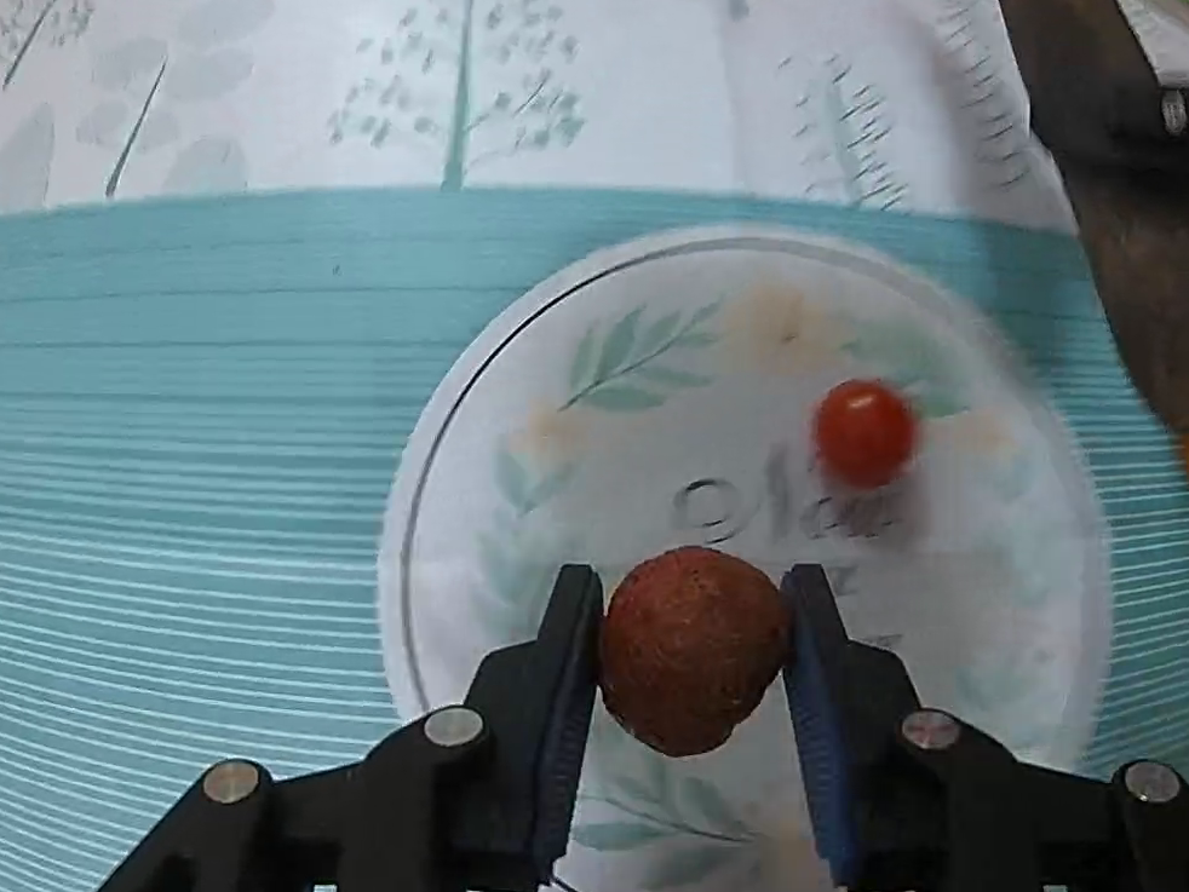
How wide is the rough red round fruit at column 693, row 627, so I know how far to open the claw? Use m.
About 0.026 m, judging by the image.

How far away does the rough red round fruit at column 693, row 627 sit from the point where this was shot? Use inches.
It's roughly 3.8 in from the lens.

